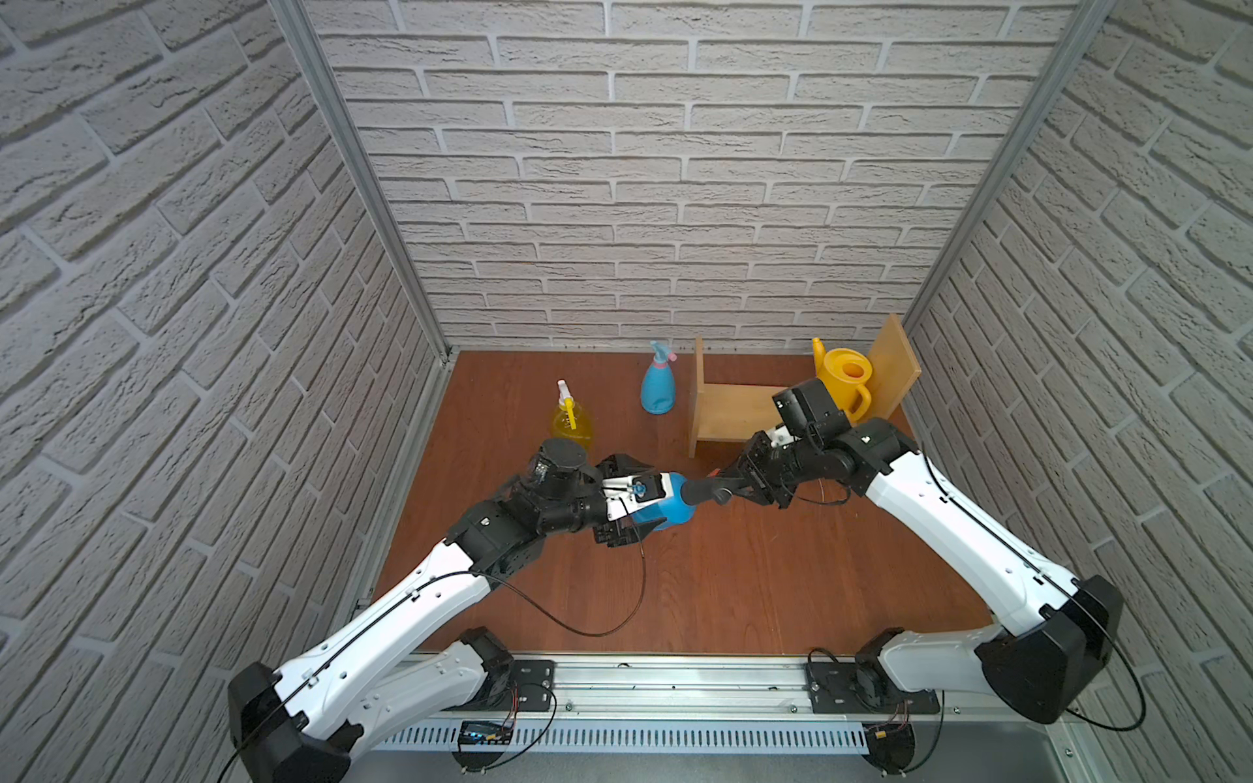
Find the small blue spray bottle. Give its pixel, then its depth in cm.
(657, 391), 105.4 cm
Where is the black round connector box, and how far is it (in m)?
(889, 744), 0.711 m
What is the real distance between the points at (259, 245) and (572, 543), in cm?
68.2
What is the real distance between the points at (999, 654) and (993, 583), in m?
0.067
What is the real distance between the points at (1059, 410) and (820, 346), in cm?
40.7
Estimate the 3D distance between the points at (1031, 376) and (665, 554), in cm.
72.0
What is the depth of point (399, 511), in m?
0.960
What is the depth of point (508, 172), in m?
0.910
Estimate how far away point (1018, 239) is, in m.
0.858
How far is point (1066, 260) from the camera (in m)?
0.758
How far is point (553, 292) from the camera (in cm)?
113.4
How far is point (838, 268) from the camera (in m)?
1.079
